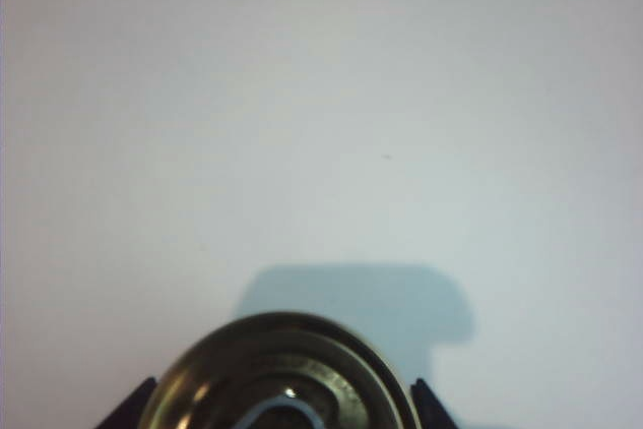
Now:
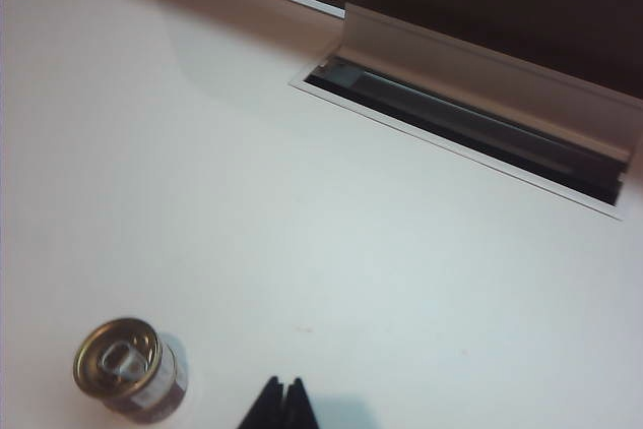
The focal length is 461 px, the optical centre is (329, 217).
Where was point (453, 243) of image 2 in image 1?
out of view
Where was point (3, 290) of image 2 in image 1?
[58, 147]
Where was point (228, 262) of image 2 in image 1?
[486, 170]
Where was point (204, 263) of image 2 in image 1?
[433, 163]
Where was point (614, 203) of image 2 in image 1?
out of view
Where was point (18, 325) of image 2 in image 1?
[71, 220]
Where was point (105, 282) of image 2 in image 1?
[232, 165]
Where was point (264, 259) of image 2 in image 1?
[574, 178]
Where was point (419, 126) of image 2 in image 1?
out of view
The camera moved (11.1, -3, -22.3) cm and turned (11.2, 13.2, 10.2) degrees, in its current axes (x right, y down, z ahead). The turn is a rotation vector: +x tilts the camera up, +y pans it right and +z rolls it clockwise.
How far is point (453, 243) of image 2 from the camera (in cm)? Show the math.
In image 1: out of view, so can't triangulate
Depth ≈ 43.0 cm
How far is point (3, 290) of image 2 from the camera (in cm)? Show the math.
In image 1: (58, 147)
Lens distortion: small
With the camera's turn undone = (58, 147) rotated by (-11.2, -13.2, -10.2) degrees = (-112, 302)
Shift in x = -112 - 3 = -115 px
Pixels from centre = -112 - 329 = -441 px
Depth = (focal length * move right - pixels from centre * move ahead) / shift = (461 * 11.1 - (-441) * (-22.3)) / (-115) = (5117.1 - 9834.3) / (-115) = -4717.2 / (-115) = 41.0 cm
